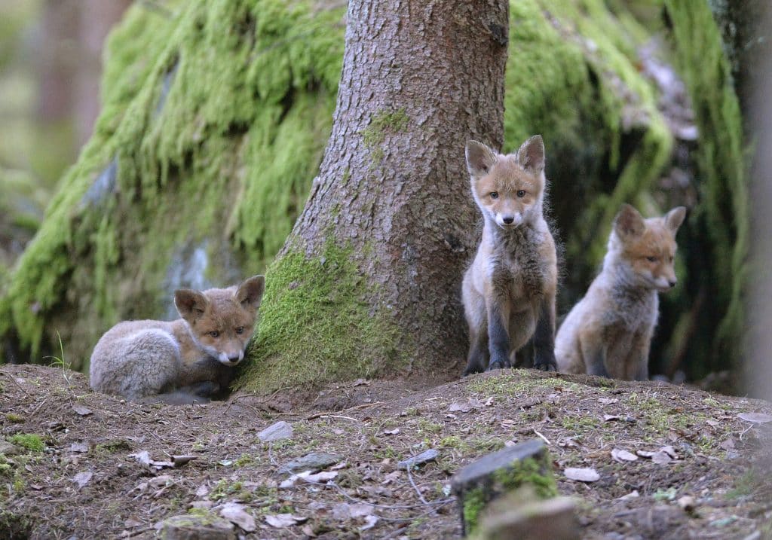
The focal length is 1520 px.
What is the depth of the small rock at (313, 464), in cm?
853.9
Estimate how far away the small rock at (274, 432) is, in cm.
963.3
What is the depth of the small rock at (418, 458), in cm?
832.8
